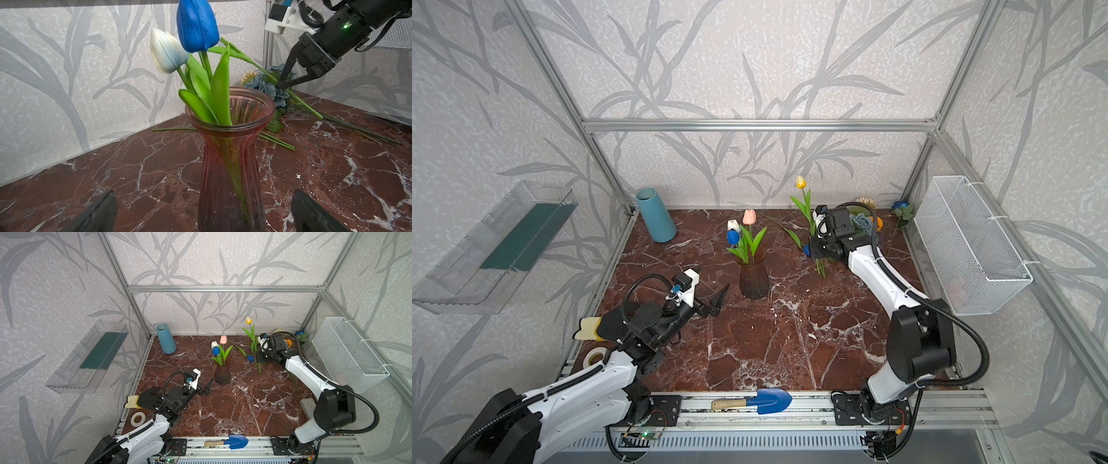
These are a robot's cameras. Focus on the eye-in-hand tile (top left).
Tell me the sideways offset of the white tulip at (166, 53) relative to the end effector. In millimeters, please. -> left by 37 mm
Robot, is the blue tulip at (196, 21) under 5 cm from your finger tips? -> no
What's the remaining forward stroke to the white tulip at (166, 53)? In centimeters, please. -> 11.4 cm
